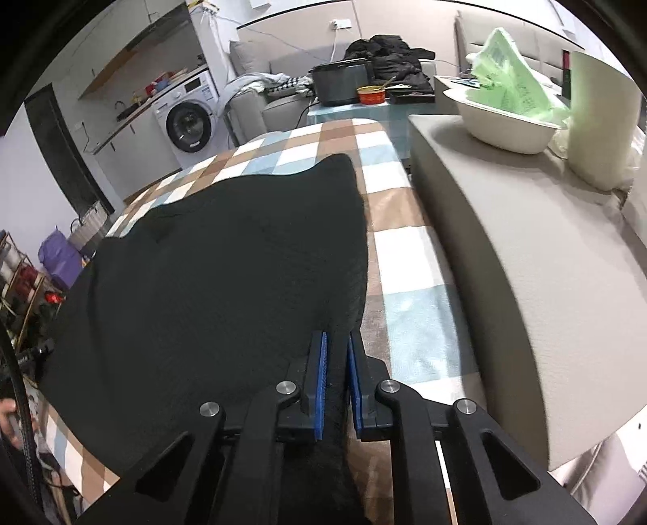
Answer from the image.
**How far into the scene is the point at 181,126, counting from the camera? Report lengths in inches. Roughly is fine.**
Around 71 in.

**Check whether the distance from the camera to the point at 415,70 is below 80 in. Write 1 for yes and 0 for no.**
1

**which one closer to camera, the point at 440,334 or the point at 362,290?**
The point at 440,334.

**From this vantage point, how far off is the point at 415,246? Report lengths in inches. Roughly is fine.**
Around 8 in.

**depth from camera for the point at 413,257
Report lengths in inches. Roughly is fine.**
Around 8 in.

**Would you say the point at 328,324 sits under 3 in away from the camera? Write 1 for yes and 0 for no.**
0

